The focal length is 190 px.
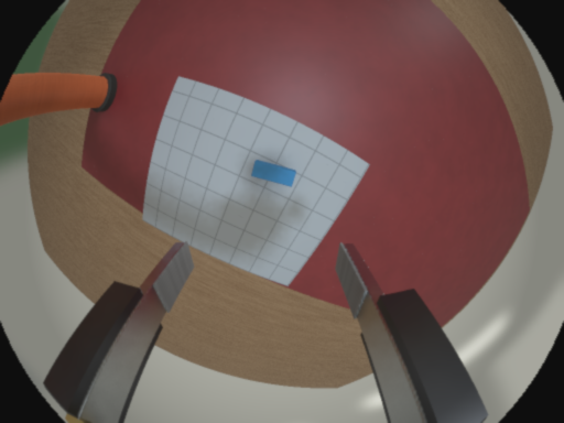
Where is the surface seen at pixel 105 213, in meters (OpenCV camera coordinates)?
(-1.865, 0.017, 1.360)

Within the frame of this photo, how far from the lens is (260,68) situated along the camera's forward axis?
0.768ft

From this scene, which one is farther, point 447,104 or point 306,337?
point 306,337

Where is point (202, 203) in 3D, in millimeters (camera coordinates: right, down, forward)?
(-148, -15, 327)

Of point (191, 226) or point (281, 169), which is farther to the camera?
point (191, 226)

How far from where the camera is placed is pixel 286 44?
0.21 metres

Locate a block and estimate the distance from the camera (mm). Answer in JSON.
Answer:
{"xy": [273, 173], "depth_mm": 284}

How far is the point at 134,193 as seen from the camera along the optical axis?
320mm

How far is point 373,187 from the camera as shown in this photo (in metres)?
0.31

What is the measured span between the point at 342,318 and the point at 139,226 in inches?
93.38

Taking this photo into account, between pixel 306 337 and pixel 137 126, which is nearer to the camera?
pixel 137 126

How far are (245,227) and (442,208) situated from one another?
1.452 ft

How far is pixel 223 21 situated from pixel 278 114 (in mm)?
210

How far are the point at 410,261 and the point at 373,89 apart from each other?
396mm

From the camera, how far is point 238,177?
307mm

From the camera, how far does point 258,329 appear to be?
6.475 feet

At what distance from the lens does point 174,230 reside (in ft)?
1.16

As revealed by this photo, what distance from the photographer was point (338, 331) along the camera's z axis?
1996 mm
